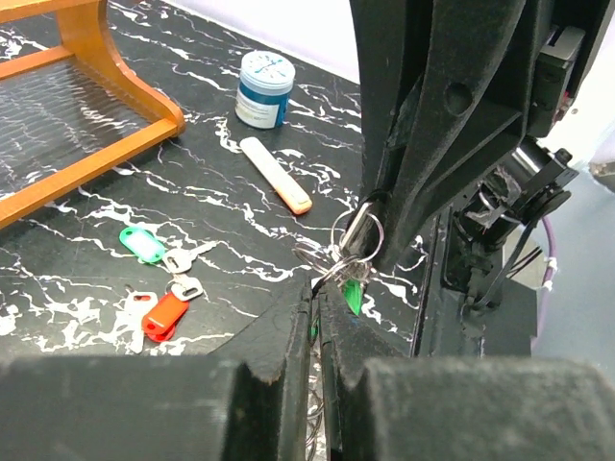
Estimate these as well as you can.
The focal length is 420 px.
Operator: Which word wrongly describes where the loose red key seen at (163, 315) is relative to the small blue-white jar seen at (264, 88), left or right?
Robot: Right.
Operator: From the camera's view, which way should the loose green key seen at (144, 244) be slid if it is meant to get closer to the small blue-white jar seen at (264, 88) sideways: left or right?
Robot: Right.
Operator: If the gripper were directly over the loose red key seen at (163, 315) but should be over the orange cap seen at (277, 176), which way should it shift to correct the error, left or right?
Robot: Right.
Operator: Should the camera pan right to bring the loose green key seen at (144, 244) to the centre of the shot?
Robot: No.
